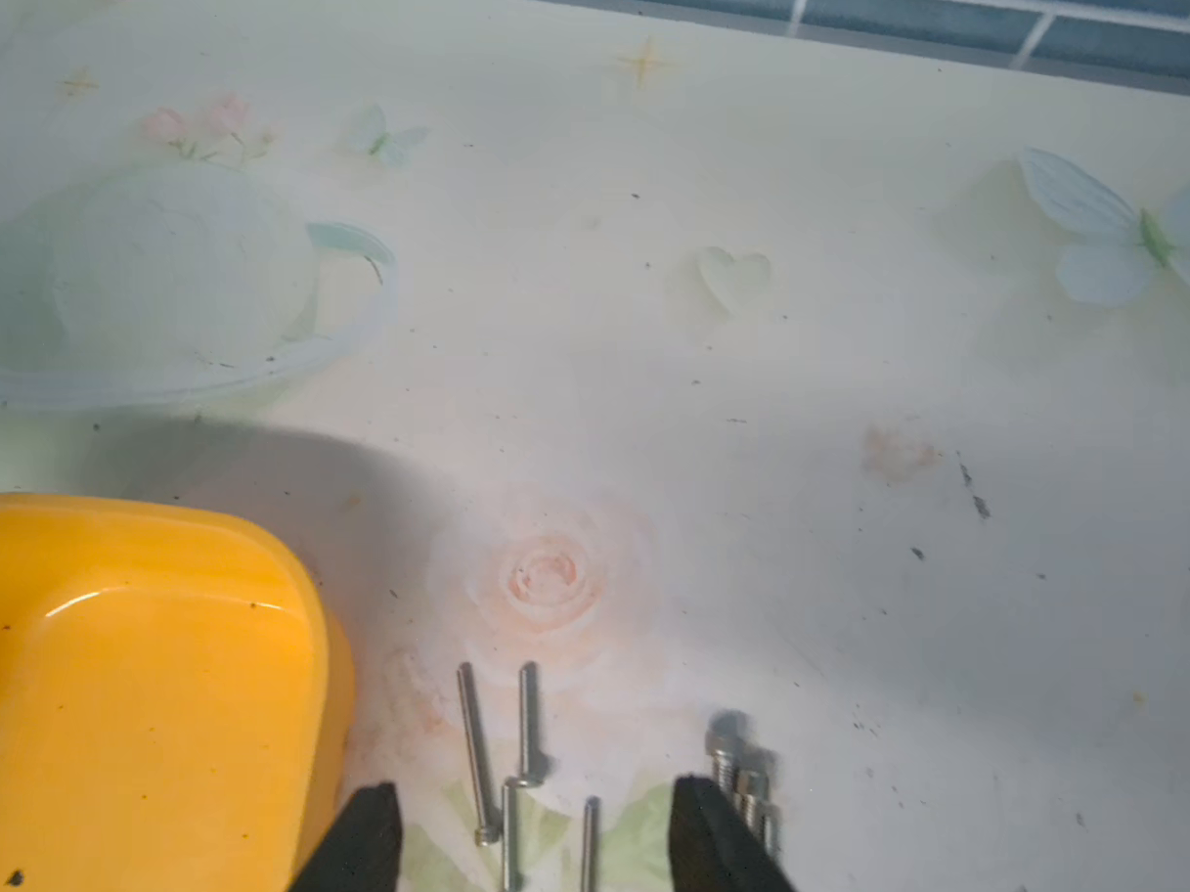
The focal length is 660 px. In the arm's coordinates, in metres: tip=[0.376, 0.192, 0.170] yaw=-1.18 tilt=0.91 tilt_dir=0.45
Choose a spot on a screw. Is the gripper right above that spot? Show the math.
Screw: at (589, 820)
Where the gripper would land: (554, 783)
Offset right in the image ≈ 0.012 m
Offset up in the image ≈ -0.010 m
Image right, in the arm's axes = (cos(yaw), sin(yaw)) = (cos(-1.18), sin(-1.18)) = (0.381, -0.925)
Image up, in the arm's axes = (-sin(yaw), cos(yaw)) = (0.925, 0.381)
Move = offset right × image right + offset up × image up = 0.012 × (0.381, -0.925) + (-0.010) × (0.925, 0.381) = (-0.005, -0.015) m
Target = tip + move = (0.376, 0.192) + (-0.005, -0.015) = (0.371, 0.177) m
Length of the move = √((-0.005)² + (-0.015)²) = 0.016 m
Lined up (within 0.02 m)? 0.016 < 0.02, so yes
